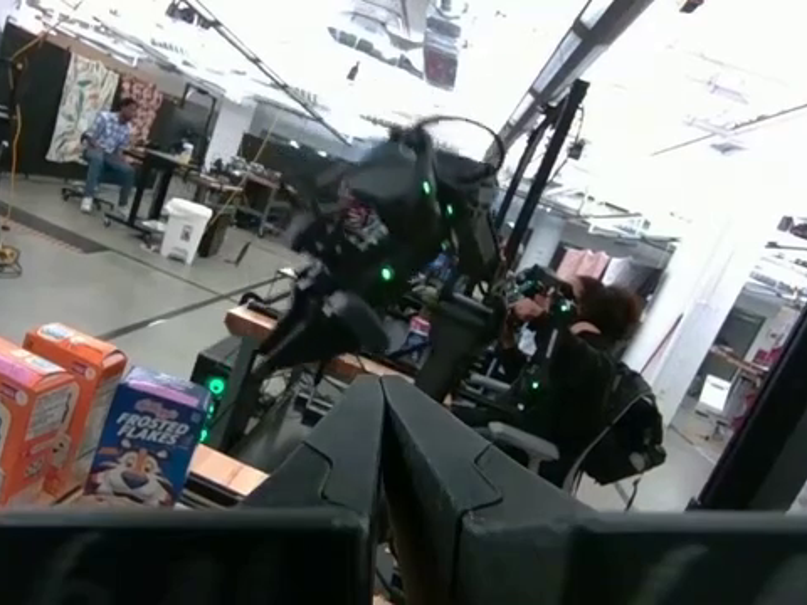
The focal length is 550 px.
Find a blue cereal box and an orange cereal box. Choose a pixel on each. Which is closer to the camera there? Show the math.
Blue cereal box: at (157, 414), depth ≈ 41.5 cm
Orange cereal box: at (7, 394), depth ≈ 36.6 cm
Comparison: 36.6 < 41.5
Closer to the camera: orange cereal box
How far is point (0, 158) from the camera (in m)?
4.340
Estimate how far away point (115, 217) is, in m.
5.663
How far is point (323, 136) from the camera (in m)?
5.192
